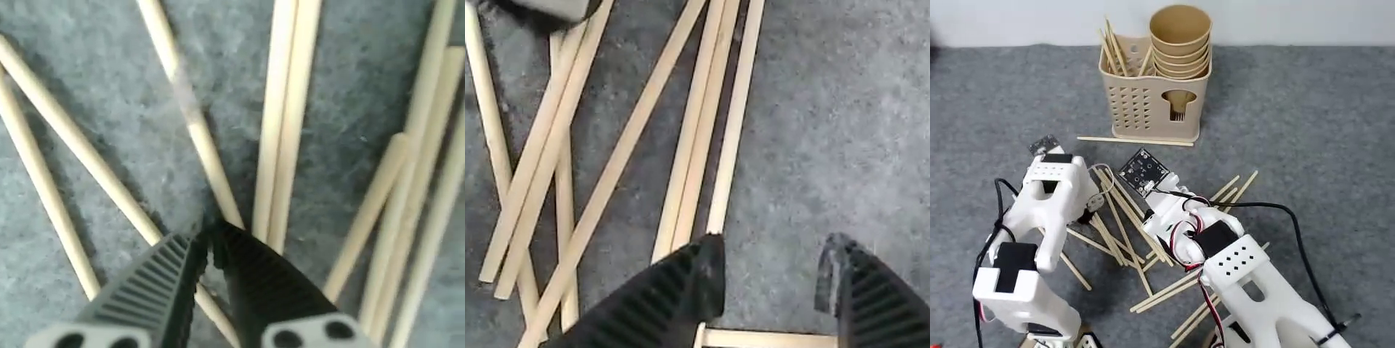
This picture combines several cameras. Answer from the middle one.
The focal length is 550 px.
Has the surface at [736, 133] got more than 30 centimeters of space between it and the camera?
No.
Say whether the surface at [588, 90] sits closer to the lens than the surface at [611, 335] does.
No.
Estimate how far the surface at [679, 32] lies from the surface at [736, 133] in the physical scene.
Around 4.3 centimeters.
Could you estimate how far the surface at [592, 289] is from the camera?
Around 19.2 centimeters.
